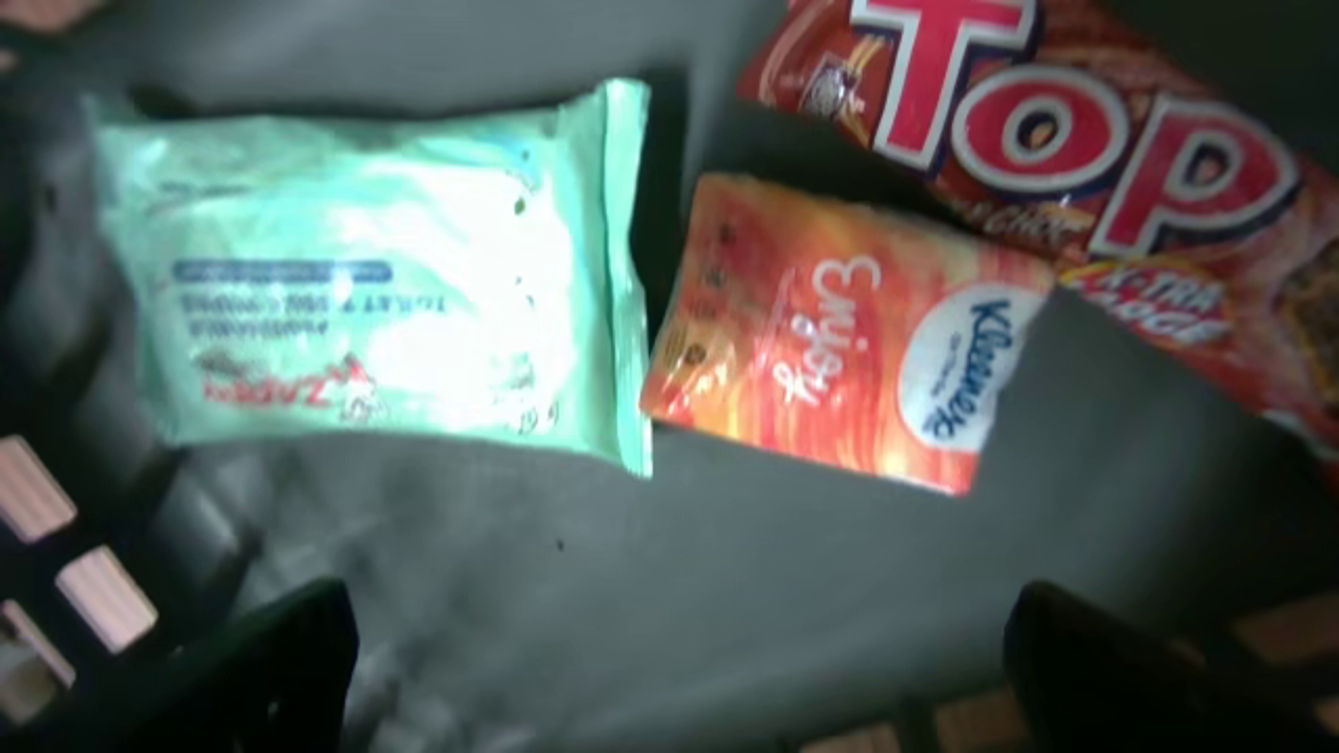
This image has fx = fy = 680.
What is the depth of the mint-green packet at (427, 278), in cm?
15.4
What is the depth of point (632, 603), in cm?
19.2
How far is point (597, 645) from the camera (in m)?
0.197
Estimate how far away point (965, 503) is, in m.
0.172
